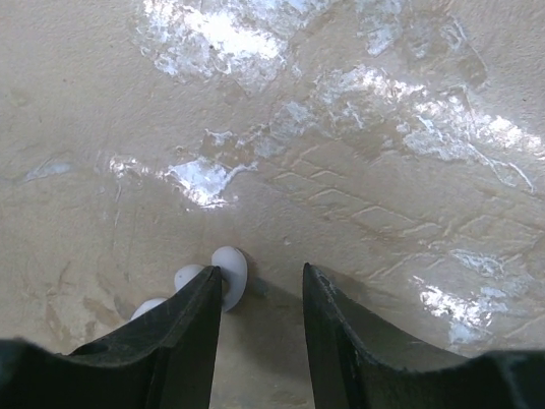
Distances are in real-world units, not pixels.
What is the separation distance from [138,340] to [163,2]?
0.403 feet

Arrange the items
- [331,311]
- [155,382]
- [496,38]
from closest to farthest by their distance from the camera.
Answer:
[155,382]
[331,311]
[496,38]

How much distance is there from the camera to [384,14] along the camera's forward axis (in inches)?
5.25

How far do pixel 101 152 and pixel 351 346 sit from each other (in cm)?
13.0

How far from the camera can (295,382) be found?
15.8 centimetres

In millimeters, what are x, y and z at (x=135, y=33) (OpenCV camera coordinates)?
(-51, -64, 151)

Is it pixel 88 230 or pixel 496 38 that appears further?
pixel 88 230

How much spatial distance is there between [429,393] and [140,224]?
139 mm

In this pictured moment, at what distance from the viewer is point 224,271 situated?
0.506 feet

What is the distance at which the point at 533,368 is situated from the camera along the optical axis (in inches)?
1.27

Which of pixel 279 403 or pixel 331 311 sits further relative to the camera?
pixel 279 403

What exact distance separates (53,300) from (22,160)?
0.208 ft

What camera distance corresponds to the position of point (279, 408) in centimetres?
16.1

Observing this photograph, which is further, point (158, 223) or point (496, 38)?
point (158, 223)

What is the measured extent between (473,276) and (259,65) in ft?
0.345

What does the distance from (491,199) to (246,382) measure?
11.6 cm

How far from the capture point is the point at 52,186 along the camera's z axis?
6.58 inches

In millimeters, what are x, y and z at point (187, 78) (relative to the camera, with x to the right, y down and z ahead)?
(-31, -46, 149)

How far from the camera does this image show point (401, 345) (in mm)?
74

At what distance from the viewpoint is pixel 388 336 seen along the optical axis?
81mm

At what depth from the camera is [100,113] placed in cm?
15.8

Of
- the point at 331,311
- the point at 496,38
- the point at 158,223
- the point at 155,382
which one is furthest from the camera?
the point at 158,223

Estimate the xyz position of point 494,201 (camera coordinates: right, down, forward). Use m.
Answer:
(0.074, -0.001, 0.135)
